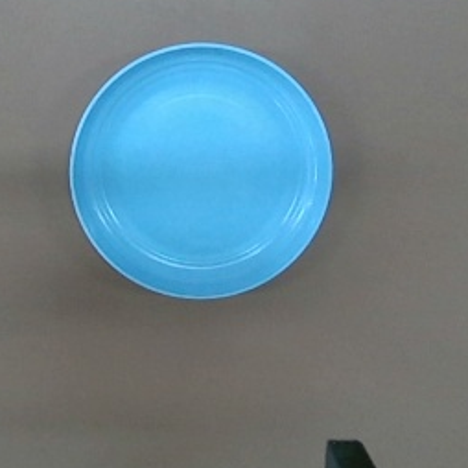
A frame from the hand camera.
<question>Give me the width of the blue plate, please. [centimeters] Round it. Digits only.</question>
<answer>20</answer>
